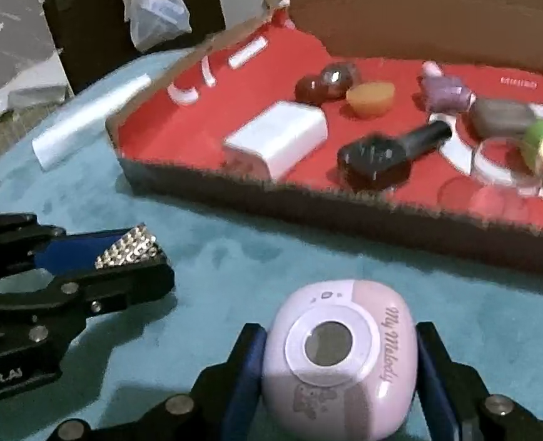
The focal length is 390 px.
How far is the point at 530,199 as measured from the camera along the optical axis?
180mm

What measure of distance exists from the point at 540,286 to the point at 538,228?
0.045 metres

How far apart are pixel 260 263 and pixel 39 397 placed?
0.148 meters

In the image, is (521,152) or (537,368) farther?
(521,152)

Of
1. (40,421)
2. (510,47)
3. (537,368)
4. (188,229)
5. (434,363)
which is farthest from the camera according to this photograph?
(510,47)

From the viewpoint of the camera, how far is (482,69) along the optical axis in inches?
12.12

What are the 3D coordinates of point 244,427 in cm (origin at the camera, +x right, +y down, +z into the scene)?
(-0.8, 5.2, 8.7)

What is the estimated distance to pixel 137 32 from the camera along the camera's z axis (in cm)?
113.7

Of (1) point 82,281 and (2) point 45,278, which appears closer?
(1) point 82,281

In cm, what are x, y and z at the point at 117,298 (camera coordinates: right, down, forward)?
(-6.2, 3.0, 14.1)

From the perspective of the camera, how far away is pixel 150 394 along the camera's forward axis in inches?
6.15

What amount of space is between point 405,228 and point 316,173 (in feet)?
0.294

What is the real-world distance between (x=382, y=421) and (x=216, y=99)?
0.927 feet

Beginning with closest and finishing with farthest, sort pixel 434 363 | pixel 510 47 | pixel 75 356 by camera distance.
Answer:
1. pixel 434 363
2. pixel 75 356
3. pixel 510 47

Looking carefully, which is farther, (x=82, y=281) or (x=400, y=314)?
(x=82, y=281)

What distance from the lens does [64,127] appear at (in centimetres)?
37.0

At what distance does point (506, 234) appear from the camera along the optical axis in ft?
0.424

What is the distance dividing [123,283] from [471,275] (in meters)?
0.153

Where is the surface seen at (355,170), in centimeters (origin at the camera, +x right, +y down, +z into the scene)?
(4.5, -2.7, 20.3)

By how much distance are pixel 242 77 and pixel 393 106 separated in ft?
0.454

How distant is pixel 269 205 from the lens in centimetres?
20.3

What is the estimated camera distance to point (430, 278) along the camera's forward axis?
0.542ft

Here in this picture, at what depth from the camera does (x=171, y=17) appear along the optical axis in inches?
43.91
